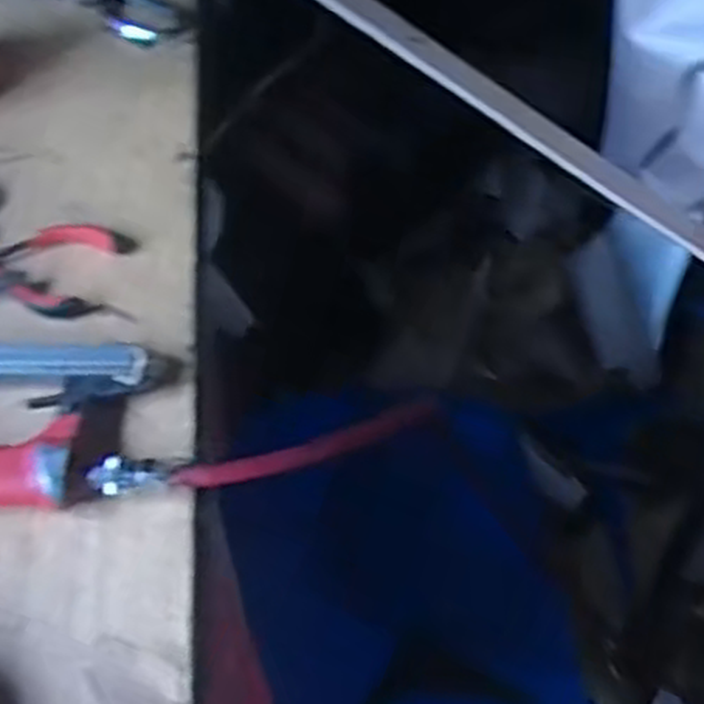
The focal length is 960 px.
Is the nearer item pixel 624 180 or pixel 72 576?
pixel 72 576

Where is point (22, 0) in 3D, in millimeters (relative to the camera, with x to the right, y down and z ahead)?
(-290, -309, 829)

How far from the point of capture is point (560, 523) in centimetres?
131.2

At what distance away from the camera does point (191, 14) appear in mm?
795

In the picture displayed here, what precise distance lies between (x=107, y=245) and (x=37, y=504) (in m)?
0.203

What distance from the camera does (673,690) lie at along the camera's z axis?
128.3cm

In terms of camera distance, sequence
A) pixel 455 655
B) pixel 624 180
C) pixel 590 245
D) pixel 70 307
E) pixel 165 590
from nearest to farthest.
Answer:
pixel 165 590, pixel 70 307, pixel 624 180, pixel 455 655, pixel 590 245

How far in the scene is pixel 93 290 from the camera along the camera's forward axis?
2.242ft

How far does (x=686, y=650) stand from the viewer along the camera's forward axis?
4.270 feet

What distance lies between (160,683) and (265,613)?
0.533m

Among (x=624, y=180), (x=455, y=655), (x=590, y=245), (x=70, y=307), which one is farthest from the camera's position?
(x=590, y=245)

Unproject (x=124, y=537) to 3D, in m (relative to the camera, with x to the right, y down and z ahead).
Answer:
(-0.138, 0.112, 0.582)

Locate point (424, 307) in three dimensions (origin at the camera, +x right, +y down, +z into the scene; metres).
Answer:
(0.109, -0.068, 1.462)

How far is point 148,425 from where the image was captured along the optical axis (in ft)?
2.025

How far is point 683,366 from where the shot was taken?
4.849 ft

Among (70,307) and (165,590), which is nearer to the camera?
(165,590)

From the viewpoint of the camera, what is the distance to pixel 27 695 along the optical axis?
548mm

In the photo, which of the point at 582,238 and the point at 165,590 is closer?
the point at 165,590

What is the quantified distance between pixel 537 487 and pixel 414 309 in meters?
0.339

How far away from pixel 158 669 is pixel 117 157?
37.6 cm

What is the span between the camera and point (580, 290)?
1.428m

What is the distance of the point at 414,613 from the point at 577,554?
0.867 feet

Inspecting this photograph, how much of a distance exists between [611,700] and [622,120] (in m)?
0.745
